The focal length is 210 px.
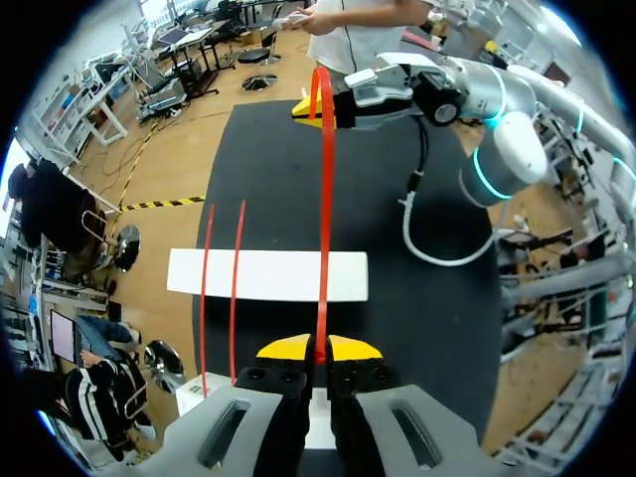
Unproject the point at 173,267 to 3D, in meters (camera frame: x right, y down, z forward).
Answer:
(-0.211, 0.031, 0.242)

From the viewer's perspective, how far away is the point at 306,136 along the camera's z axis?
448 millimetres

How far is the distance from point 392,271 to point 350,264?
0.149 meters

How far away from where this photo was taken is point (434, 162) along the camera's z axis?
1.500ft

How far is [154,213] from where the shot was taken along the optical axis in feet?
3.859

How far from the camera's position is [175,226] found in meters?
1.162

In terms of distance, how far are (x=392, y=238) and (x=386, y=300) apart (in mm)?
120

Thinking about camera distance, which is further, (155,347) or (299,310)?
(155,347)

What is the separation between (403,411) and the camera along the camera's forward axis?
0.145 feet

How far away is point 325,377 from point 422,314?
21.3cm

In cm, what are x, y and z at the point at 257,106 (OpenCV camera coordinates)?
(-18.1, -38.8, 47.6)

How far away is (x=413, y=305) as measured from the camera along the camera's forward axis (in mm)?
358

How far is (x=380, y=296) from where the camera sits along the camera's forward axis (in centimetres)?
36.0

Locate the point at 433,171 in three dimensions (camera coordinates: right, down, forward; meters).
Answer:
(0.275, -0.184, 0.448)

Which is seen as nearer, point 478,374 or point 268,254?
point 268,254

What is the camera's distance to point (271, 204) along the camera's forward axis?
39.4 cm

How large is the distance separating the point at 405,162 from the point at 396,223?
0.169 metres

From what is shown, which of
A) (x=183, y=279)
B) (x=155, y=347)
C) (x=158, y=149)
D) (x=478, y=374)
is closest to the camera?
(x=183, y=279)

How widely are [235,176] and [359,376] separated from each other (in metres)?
0.444

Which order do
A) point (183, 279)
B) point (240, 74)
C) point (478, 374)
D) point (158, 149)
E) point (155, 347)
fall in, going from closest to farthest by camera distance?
1. point (183, 279)
2. point (478, 374)
3. point (155, 347)
4. point (158, 149)
5. point (240, 74)

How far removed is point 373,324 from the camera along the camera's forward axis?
346mm

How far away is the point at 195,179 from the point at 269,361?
158.2cm
